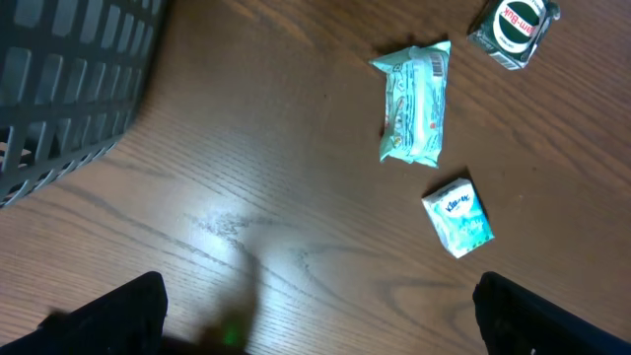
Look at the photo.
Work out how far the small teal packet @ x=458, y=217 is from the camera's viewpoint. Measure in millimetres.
Roughly 341 millimetres from the viewpoint.
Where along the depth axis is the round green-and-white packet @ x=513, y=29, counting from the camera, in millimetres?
307 millimetres or so.
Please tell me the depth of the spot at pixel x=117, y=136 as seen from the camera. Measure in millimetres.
Depth: 279 millimetres.
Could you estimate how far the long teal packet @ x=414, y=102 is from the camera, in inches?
I'd estimate 12.1 inches.
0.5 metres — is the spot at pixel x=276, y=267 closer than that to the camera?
yes
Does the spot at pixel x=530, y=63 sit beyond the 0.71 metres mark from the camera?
no
